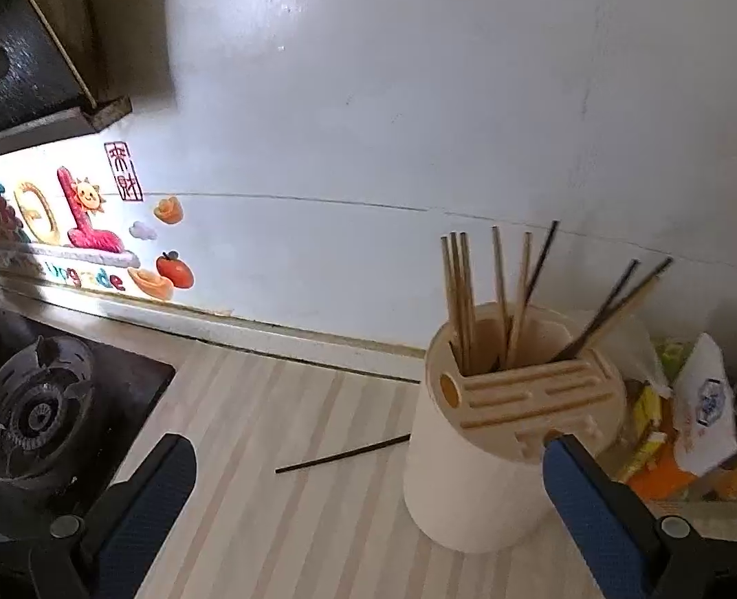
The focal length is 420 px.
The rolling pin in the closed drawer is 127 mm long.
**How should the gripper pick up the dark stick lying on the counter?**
Pinch it gently across its thin middle.

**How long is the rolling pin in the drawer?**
127 mm

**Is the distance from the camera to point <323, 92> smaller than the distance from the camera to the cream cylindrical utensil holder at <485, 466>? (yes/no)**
No.

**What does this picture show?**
A kitchen counter with a cream utensil holder full of chopsticks, a dark chopstick lying on the counter, part of a gas stove and colourful stickers on the wall.

